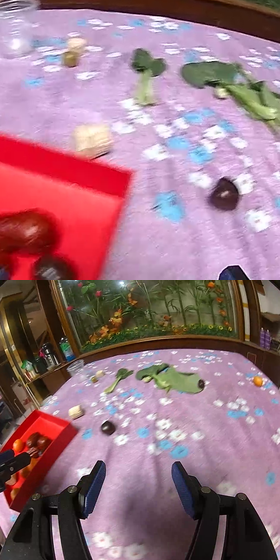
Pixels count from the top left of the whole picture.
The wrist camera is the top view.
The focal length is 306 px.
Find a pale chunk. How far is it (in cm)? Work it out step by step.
Location: (93, 139)
Endpoints: (74, 144), (112, 137)
Apparent span = √((112 - 74)² + (144 - 137)²) = 39 px
True span ≈ 3.5 cm
Distance = focal length × true span / apparent span = 306 × 3.5 / 39 = 27.5 cm
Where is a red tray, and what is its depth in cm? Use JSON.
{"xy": [37, 163], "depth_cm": 24.0}
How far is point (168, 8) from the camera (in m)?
1.127
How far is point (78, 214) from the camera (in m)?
0.229
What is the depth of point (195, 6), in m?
1.115
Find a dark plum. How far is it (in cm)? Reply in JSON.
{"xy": [54, 274], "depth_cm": 17.2}
